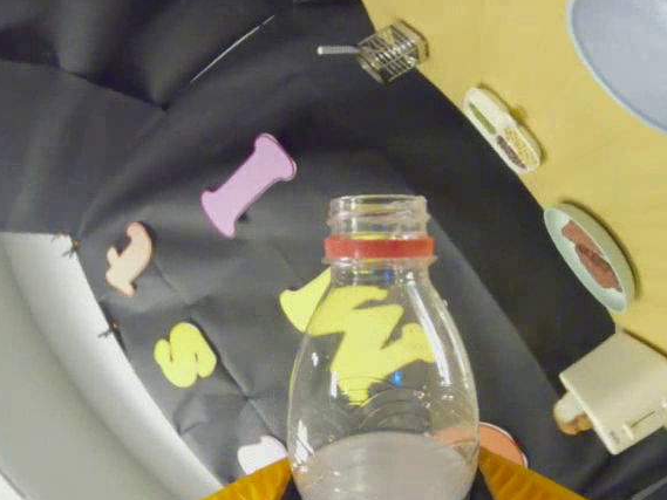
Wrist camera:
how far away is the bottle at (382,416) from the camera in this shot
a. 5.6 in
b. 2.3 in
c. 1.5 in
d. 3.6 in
d
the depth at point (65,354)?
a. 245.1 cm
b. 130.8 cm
b
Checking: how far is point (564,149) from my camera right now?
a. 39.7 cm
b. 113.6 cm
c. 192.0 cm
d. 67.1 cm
a
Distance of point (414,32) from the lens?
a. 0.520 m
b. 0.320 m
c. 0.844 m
a
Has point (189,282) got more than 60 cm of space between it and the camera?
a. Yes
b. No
a
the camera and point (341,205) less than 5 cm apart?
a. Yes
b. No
b
